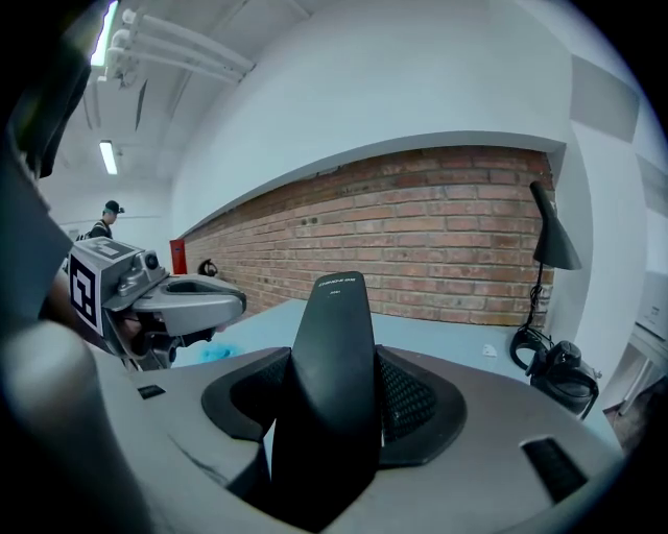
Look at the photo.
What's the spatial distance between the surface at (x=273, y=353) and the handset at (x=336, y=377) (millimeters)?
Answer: 43 mm
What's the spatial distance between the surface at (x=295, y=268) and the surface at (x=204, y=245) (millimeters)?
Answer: 1742 mm
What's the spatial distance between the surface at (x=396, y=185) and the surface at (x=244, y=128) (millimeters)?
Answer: 1126 mm
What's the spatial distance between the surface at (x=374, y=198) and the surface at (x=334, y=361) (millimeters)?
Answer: 659 mm
